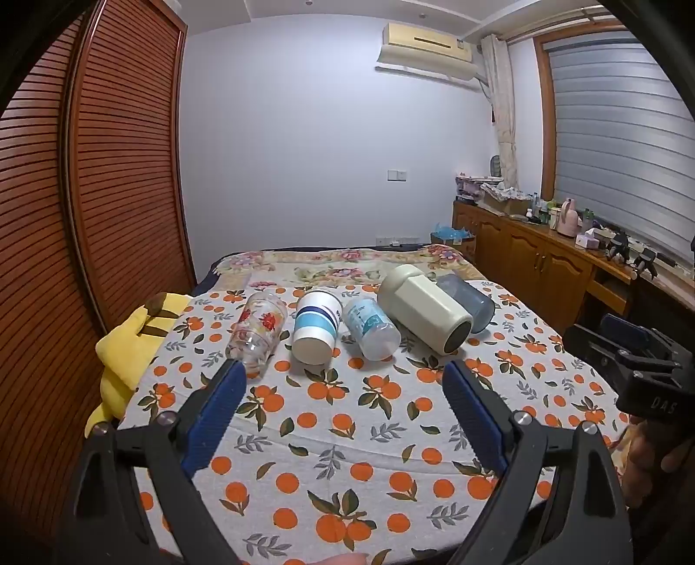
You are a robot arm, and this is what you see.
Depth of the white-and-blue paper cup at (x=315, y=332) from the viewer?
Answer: about 31 centimetres
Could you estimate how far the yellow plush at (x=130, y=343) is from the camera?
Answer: about 42 centimetres
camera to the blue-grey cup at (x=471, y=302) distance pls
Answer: about 38 centimetres
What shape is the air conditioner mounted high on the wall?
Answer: It is a long rectangular box.
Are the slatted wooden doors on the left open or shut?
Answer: Shut
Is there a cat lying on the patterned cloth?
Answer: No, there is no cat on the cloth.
